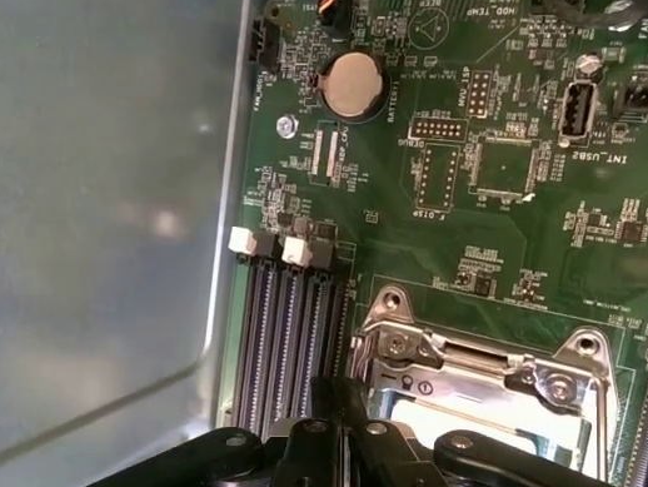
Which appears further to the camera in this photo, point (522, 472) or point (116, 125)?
point (116, 125)

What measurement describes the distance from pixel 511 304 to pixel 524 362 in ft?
0.054

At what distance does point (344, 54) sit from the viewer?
0.155 metres

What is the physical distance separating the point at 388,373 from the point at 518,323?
0.041 m

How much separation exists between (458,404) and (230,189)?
0.103 metres

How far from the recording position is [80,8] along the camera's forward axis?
11.1 cm

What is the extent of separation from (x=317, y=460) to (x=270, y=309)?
0.081 m

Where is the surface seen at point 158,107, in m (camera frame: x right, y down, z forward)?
(-0.048, -0.040, 0.140)

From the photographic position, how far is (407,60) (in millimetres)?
153

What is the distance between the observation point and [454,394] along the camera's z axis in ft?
0.482

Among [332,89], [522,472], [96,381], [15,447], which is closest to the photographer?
[522,472]

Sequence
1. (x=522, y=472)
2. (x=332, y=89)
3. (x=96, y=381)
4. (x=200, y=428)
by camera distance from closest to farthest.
1. (x=522, y=472)
2. (x=96, y=381)
3. (x=332, y=89)
4. (x=200, y=428)

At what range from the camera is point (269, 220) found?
177 millimetres

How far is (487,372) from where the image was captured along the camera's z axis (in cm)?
14.5

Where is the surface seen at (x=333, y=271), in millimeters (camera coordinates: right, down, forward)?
(3, 8, 153)

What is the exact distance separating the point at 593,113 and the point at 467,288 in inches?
2.27

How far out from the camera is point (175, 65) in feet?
0.471

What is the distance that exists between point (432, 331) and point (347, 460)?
5.3 cm

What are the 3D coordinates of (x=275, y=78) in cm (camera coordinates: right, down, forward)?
(-1.7, -5.8, 17.2)

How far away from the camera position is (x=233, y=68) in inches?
6.65

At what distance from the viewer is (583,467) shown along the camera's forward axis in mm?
141

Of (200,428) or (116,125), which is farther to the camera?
(200,428)

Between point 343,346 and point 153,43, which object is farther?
point 343,346
